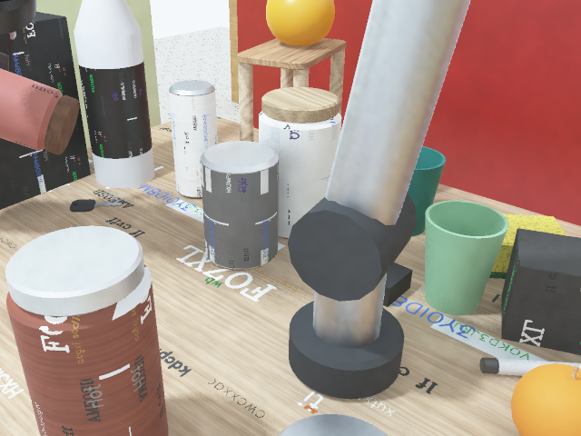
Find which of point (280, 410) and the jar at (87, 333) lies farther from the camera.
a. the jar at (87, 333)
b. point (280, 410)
b
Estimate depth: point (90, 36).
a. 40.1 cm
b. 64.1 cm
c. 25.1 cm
b
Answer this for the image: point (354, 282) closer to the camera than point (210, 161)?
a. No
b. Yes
b
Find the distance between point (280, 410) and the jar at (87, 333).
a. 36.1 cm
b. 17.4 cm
b
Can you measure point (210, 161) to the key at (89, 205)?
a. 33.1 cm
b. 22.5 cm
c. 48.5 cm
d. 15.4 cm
b
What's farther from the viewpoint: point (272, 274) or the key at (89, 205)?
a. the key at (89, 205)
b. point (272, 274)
a
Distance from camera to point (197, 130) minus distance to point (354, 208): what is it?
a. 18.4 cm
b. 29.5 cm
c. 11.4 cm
b
